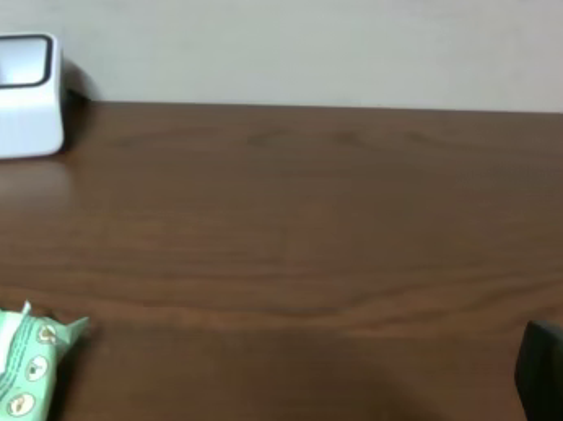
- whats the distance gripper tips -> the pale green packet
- 8.1 inches.
